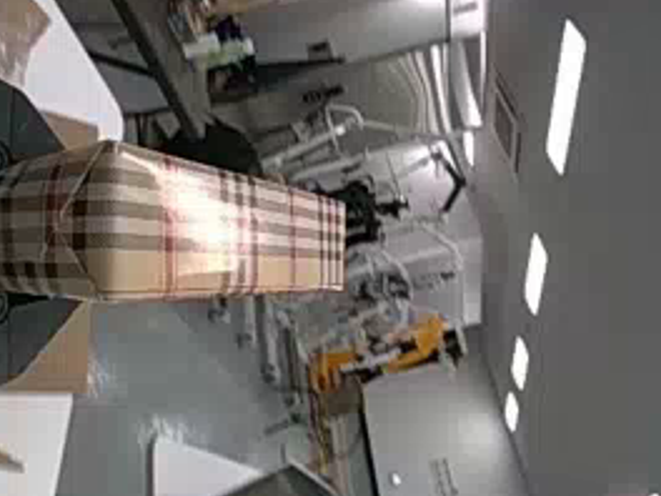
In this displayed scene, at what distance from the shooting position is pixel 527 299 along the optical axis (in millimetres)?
6443

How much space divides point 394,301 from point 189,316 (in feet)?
5.351

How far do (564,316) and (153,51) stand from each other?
16.359 ft

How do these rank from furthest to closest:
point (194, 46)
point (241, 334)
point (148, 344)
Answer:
point (241, 334) > point (148, 344) > point (194, 46)

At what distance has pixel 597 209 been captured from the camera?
3998 millimetres

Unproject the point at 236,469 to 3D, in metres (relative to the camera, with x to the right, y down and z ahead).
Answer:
(-0.227, 0.532, 1.312)

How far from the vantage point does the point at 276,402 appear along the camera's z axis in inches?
182.34

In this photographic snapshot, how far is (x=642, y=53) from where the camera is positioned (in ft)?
9.670

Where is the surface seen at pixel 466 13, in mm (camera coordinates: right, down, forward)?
(1075, -1857, 4283)

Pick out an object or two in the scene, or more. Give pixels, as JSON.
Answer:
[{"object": "plaid box", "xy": [206, 226]}]

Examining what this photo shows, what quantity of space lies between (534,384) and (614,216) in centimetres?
416.6

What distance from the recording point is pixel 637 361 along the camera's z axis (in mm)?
3988

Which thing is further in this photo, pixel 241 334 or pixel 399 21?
pixel 399 21

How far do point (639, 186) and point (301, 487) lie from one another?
310.2 centimetres

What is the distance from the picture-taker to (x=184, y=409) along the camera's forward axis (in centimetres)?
296.3

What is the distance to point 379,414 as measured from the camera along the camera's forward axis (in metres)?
10.608

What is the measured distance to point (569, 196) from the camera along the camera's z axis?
4.468 metres

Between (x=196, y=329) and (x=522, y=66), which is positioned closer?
(x=196, y=329)
